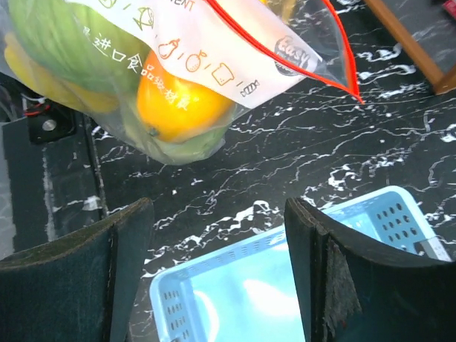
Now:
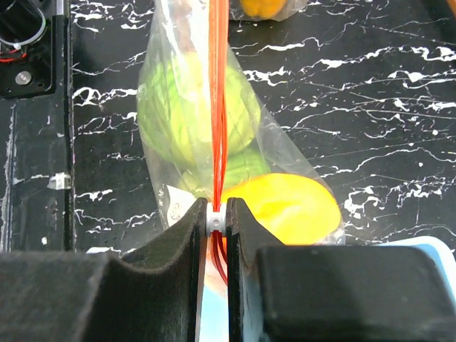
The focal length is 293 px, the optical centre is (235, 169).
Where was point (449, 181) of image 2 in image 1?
[407, 150]
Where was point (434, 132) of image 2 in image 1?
[388, 114]
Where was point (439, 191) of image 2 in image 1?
[400, 159]
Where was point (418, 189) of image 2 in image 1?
[384, 160]
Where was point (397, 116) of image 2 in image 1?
[357, 107]
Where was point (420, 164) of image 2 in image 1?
[382, 141]
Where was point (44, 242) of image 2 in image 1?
hidden
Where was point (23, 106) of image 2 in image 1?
[51, 148]
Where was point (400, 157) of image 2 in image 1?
[365, 138]
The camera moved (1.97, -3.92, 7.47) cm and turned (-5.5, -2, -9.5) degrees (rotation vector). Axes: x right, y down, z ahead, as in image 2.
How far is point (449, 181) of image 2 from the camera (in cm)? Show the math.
Same point in image 1: (407, 150)
Lens distortion: small
Corrected for the turn = (407, 150) rotated by (5.5, 2, 9.5) degrees = (425, 151)
Disparity in y = 151 − 181 = -30 px
Pixels from centre = 151 − 169 = -18 px
Depth = (focal length × move down − pixels from centre × move ahead) ÷ disparity = (293 × (-3.92) − (-18) × 7.47) ÷ (-30) = (-1148.56 − (-134.46)) ÷ (-30) = -1014.1 ÷ (-30) = 33.8 cm
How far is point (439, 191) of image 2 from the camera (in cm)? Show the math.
Same point in image 1: (400, 159)
Lens distortion: small
Corrected for the turn = (400, 159) rotated by (5.5, 2, 9.5) degrees = (416, 159)
Disparity in y = 159 − 191 = -32 px
Pixels from centre = 159 − 169 = -10 px
Depth = (focal length × move down − pixels from centre × move ahead) ÷ disparity = (293 × (-3.92) − (-10) × 7.47) ÷ (-32) = (-1148.56 − (-74.7)) ÷ (-32) = -1073.86 ÷ (-32) = 33.6 cm
